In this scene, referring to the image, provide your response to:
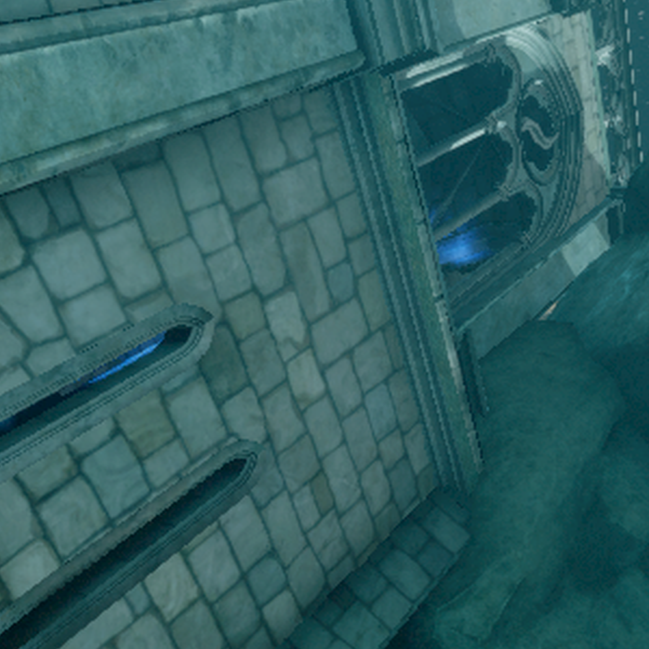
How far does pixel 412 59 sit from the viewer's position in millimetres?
4978

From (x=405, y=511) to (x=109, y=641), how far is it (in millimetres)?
2928

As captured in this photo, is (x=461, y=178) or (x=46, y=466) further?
(x=461, y=178)

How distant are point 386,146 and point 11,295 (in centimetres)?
308

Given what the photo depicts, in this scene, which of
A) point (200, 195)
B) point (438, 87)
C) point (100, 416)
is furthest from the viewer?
point (438, 87)

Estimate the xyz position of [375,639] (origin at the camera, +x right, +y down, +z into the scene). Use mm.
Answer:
(390, 2412, 4947)

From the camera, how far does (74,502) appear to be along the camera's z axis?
12.0ft

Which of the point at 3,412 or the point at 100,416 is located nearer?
the point at 3,412

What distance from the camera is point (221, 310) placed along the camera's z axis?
178 inches

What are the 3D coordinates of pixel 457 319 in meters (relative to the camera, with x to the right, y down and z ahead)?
(1.49, 0.01, 8.07)

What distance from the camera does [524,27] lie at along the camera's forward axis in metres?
9.46

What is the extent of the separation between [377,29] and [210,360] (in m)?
2.28

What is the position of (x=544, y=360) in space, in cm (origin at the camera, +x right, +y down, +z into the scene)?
(242, 46, 786)

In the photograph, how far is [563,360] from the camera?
7802 millimetres

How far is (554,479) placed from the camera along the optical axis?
20.1ft

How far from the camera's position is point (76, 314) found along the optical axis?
12.4ft

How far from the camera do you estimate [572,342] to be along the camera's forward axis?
8115 millimetres

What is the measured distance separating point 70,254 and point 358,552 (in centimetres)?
317

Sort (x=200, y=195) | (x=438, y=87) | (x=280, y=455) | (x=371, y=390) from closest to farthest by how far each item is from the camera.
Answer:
(x=200, y=195), (x=280, y=455), (x=371, y=390), (x=438, y=87)

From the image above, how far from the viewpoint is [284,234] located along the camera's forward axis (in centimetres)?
500

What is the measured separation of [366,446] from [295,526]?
3.22 ft

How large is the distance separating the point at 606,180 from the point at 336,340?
756cm

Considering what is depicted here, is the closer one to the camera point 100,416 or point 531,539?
point 100,416
